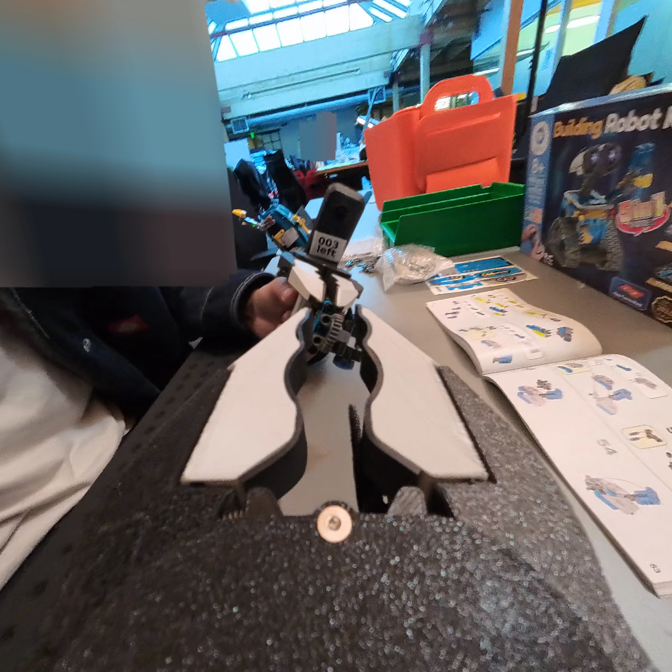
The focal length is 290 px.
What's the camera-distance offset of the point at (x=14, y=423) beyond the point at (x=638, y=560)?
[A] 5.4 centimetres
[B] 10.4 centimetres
[B] 10.4 centimetres
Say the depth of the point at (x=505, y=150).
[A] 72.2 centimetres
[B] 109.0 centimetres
[A] 72.2 centimetres
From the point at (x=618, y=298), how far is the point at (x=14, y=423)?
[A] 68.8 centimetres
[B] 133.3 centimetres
[A] 68.8 centimetres
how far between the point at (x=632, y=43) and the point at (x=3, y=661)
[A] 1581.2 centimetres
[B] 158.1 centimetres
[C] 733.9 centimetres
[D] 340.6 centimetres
[B] 158.1 centimetres
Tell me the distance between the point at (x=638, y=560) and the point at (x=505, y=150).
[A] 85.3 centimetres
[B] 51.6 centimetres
[A] 85.3 centimetres
